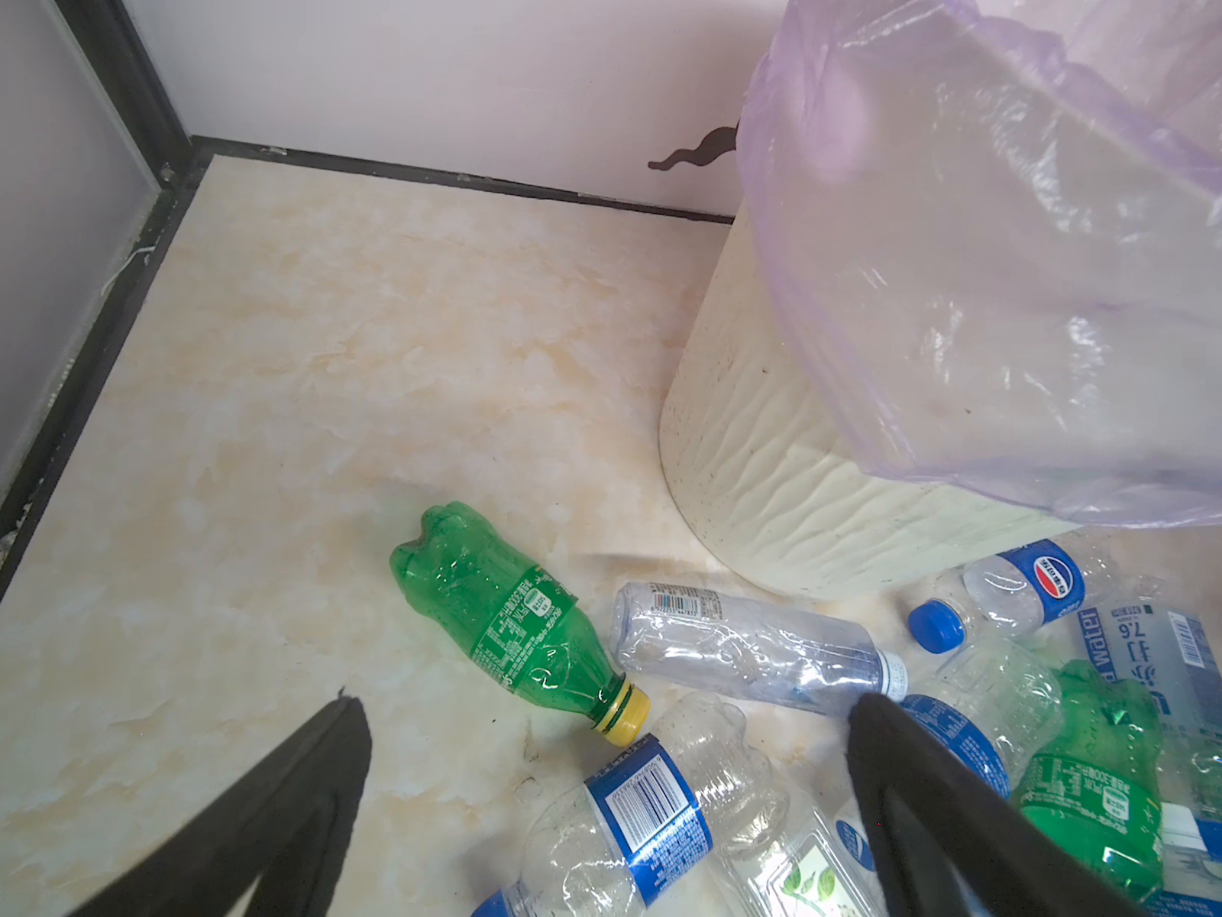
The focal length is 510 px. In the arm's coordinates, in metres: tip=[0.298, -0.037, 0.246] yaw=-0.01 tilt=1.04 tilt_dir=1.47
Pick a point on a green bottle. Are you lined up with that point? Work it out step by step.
Green bottle: at (500, 606)
Where the gripper would land, going straight down: (529, 769)
Gap right in the picture: about -0.024 m
Gap up in the picture: about 0.070 m
Picture right, in the arm's axes = (cos(yaw), sin(yaw)) = (cos(-0.01), sin(-0.01)) = (1.000, -0.010)
Picture up, in the arm's axes = (-sin(yaw), cos(yaw)) = (0.010, 1.000)
Move = gap right * picture right + gap up * picture up = -0.024 * (1.000, -0.010) + 0.070 * (0.010, 1.000) = (-0.023, 0.070) m
Goal = tip + move = (0.298, -0.037) + (-0.023, 0.070) = (0.275, 0.033) m
Distance to move = sqrt((-0.023)^2 + 0.070^2) = 0.074 m
Lined up (within 0.02 m)? 0.074 >= 0.02, so no
